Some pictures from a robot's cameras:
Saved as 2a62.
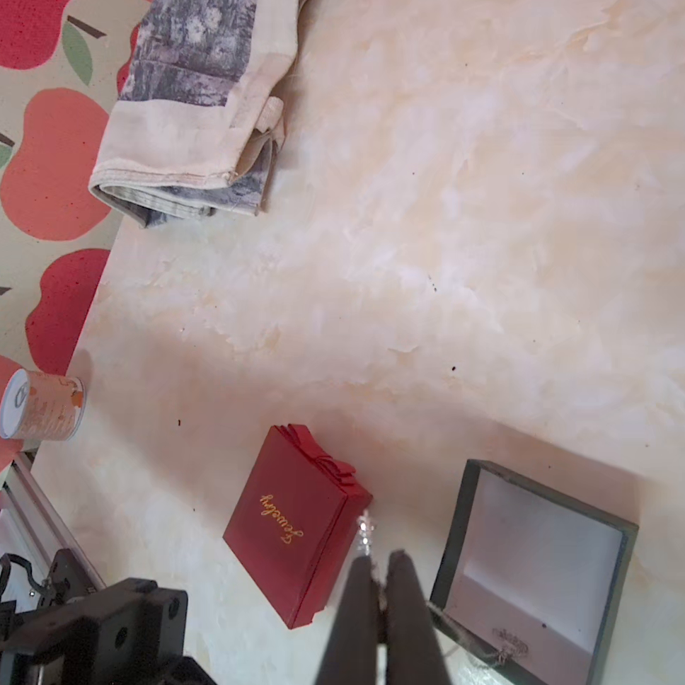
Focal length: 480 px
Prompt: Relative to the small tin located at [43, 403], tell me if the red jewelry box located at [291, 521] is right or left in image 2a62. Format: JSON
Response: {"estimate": "right"}

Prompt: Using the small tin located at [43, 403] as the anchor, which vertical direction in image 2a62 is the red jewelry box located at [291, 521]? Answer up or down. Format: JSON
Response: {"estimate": "down"}

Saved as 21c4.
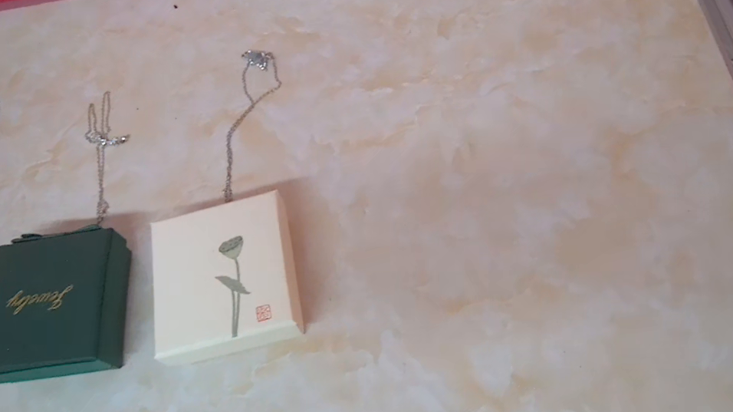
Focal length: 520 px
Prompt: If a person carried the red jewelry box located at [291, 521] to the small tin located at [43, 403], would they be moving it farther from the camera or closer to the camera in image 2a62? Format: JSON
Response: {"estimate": "farther"}

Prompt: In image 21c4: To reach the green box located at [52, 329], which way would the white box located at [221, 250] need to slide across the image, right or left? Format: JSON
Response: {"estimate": "left"}

